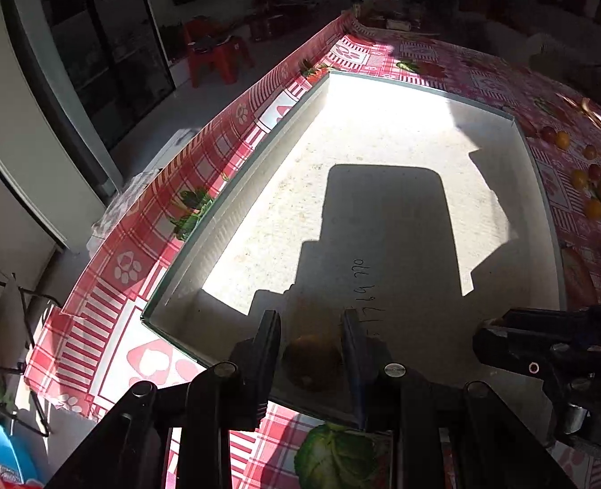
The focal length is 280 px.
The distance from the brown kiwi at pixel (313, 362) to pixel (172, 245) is 113 millimetres.
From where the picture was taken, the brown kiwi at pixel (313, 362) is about 109 millimetres away.
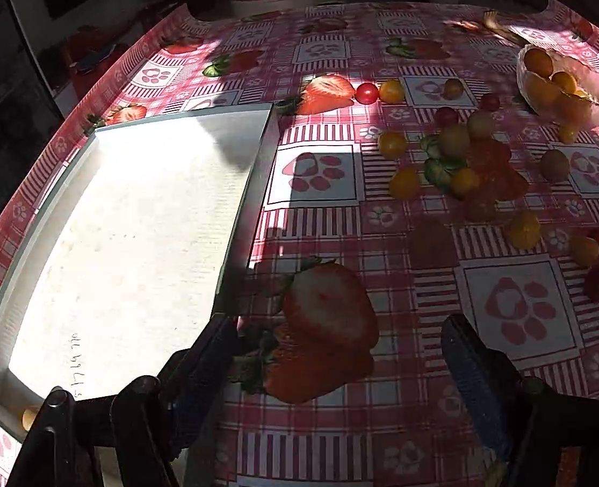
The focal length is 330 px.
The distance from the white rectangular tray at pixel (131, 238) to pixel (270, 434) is 175 millimetres.
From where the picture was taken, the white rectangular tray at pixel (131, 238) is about 235 millimetres away.
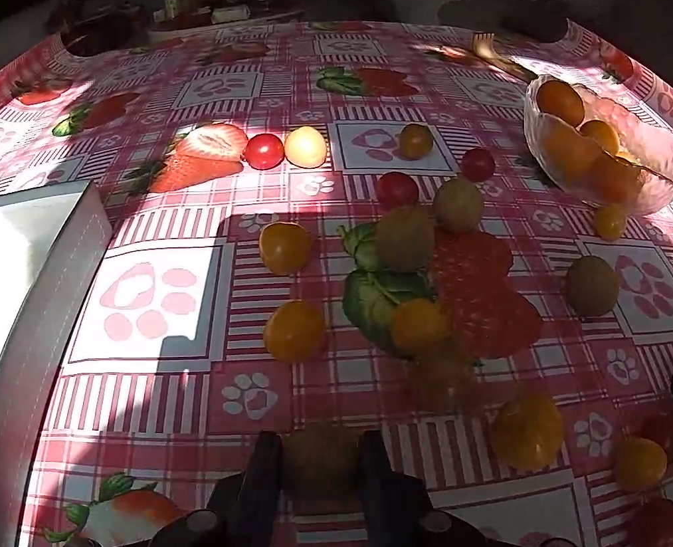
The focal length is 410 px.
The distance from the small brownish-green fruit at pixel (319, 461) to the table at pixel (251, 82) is 328 millimetres.
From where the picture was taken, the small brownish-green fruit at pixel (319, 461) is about 104 millimetres away.
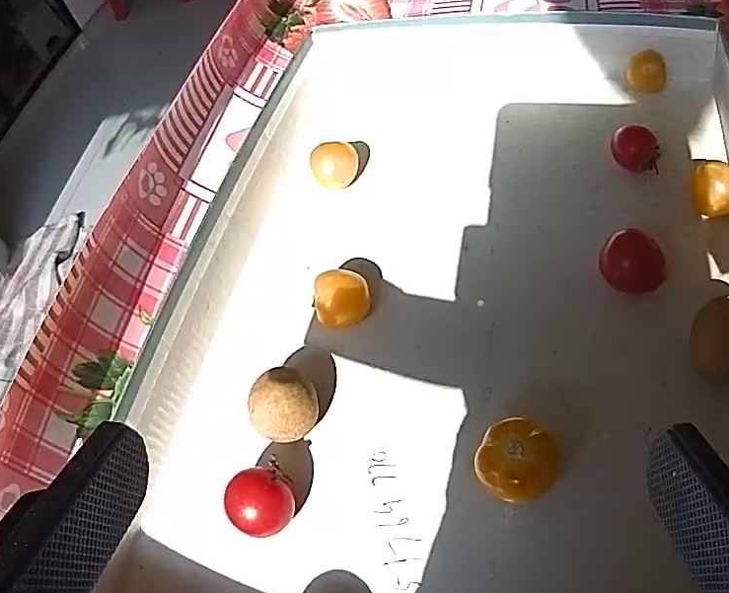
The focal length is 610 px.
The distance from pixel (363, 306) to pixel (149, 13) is 2057 millimetres.
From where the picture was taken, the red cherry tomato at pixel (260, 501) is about 179 millimetres away.
